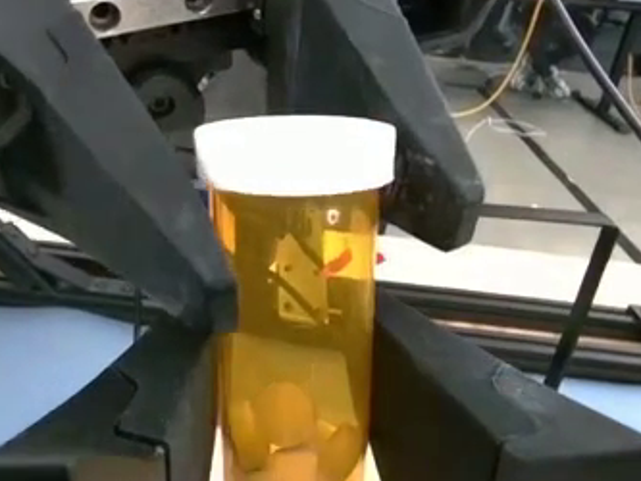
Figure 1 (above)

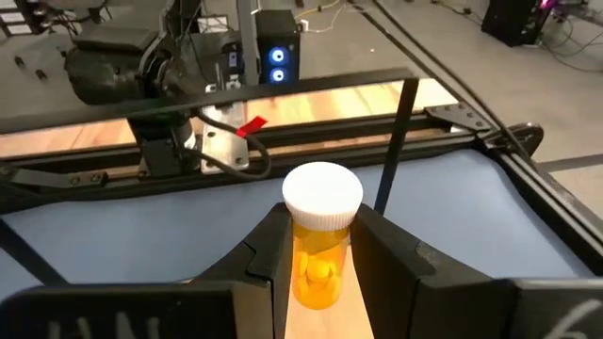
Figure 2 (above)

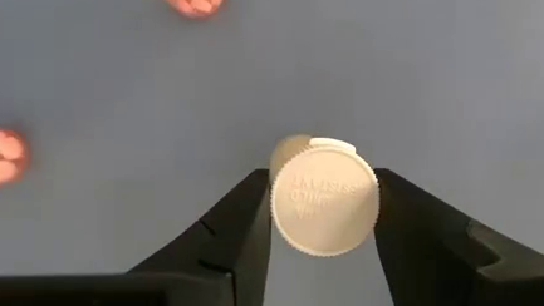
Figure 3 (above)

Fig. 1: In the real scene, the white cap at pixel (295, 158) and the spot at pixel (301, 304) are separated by 19 mm, point to point.
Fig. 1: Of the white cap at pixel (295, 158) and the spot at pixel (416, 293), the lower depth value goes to the white cap at pixel (295, 158).
